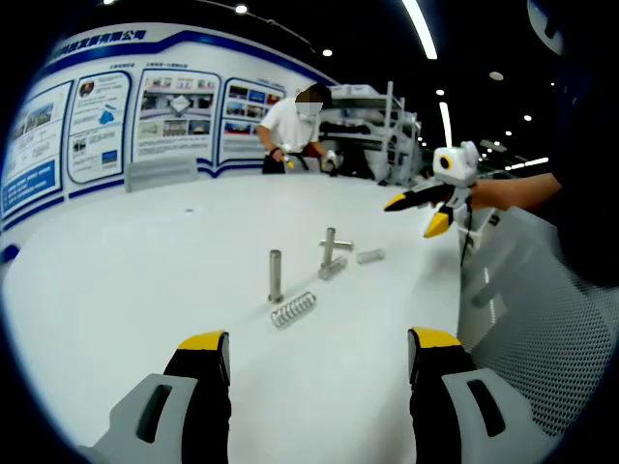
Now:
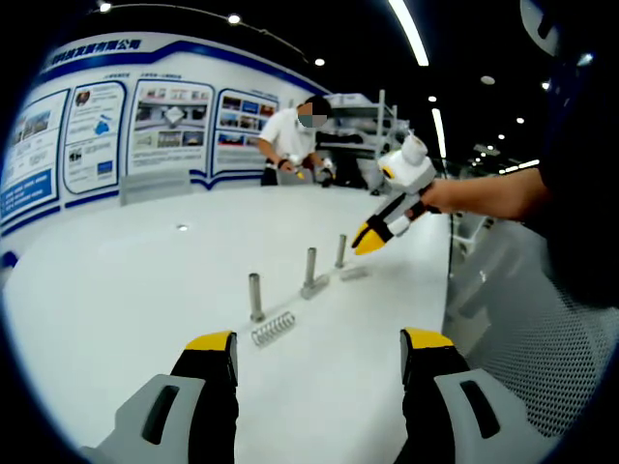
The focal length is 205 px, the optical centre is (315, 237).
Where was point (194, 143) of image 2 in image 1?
[200, 132]
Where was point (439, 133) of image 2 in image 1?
[446, 127]
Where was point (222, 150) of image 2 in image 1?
[229, 139]
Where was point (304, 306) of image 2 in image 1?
[322, 288]
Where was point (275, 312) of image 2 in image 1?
[293, 293]
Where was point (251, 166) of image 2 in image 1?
[257, 155]
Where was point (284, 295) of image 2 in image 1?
[303, 275]
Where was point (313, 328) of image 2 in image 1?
[334, 309]
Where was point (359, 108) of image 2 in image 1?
[367, 99]
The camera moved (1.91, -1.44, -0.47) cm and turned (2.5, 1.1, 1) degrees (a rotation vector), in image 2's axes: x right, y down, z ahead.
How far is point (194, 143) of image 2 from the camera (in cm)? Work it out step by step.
Same point in image 1: (200, 132)
Lens distortion: too large to triangulate
Depth by eye ≈ 176.8 cm
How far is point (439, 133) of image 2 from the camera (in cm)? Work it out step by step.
Same point in image 1: (446, 127)
Lens distortion: too large to triangulate
Depth by eye ≈ 365.0 cm
